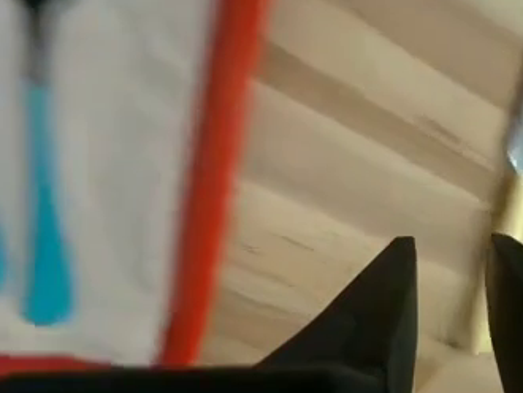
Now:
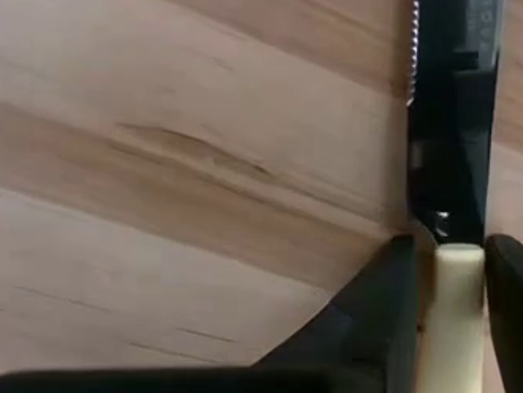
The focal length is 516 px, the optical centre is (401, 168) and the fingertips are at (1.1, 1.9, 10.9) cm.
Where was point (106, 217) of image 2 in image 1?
[399, 153]
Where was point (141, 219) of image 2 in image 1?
[410, 155]
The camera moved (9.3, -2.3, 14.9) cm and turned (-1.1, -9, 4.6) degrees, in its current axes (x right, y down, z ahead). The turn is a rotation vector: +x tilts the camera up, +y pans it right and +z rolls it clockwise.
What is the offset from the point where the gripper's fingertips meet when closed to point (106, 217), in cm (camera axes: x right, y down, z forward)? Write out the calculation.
Same point in image 1: (399, 153)
Lens distortion: small
Without the rotation = (399, 153) rotated by (1.1, 9, -4.6) degrees = (479, 140)
Shift in x = 479 − 106 = 373 px
Pixels from centre = 479 − 401 = 78 px
Depth = (focal length × move right − pixels from centre × move ahead) / shift = (516 × 9.3 − 78 × 14.9) / 373 = (4798.8 − 1162.2) / 373 = 3636.6 / 373 = 9.7 cm
Right of the camera = (x − centre x) × depth / focal length = (106 − 401) × 9.7 / 516 = -5.5 cm
Down from the camera = (y − centre y) × depth / focal length = (217 − 168) × 9.7 / 516 = 0.9 cm
Offset = (right, down, depth) − fingertips = (-5.5, 0.9, 9.7) − (1.1, 1.9, 10.9) = (-6.6, -1.0, -1.2) cm
Would the fingertips close on that exact spot? no
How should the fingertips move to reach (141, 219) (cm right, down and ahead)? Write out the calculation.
Same point in image 1: (410, 155)
Lens distortion: small
Without the rotation = (410, 155) rotated by (1.1, 9, -4.6) degrees = (490, 141)
Shift in x = 490 − 141 = 349 px
Pixels from centre = 490 − 401 = 89 px
Depth = (focal length × move right − pixels from centre × move ahead) / shift = (516 × 9.3 − 89 × 14.9) / 349 = (4798.8 − 1326.1) / 349 = 3472.7 / 349 = 10.0 cm
Right of the camera = (x − centre x) × depth / focal length = (141 − 401) × 10.0 / 516 = -5.0 cm
Down from the camera = (y − centre y) × depth / focal length = (219 − 168) × 10.0 / 516 = 1.0 cm
Offset = (right, down, depth) − fingertips = (-5.0, 1.0, 10.0) − (1.1, 1.9, 10.9) = (-6.1, -0.9, -0.9) cm
Would the fingertips close on that exact spot? no
